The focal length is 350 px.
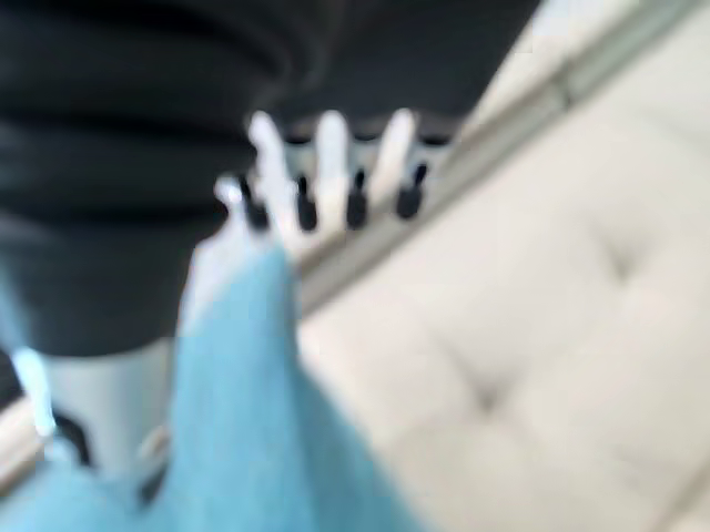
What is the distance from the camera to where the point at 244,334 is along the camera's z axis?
4.38 inches

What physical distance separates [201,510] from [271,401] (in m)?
0.031

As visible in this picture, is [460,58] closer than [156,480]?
Yes

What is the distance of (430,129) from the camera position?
0.086 m

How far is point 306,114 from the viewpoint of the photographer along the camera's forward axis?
0.279 ft

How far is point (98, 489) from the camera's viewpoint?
8.9cm

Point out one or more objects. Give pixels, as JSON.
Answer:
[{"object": "blue fabric", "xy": [239, 421]}]

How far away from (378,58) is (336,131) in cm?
8.2

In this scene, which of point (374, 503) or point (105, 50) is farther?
point (374, 503)

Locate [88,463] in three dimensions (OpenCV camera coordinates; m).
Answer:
(-0.058, 0.042, 0.084)

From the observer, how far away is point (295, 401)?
0.104m

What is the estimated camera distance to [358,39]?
0.061 meters

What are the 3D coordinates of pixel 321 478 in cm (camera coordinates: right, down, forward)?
(-0.5, 5.2, 9.7)

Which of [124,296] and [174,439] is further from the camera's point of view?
[174,439]

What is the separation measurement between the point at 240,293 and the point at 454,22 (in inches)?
3.60

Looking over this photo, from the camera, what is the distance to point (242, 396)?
4.04 inches

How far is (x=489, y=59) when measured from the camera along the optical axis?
6.8cm

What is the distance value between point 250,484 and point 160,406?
3.2 cm
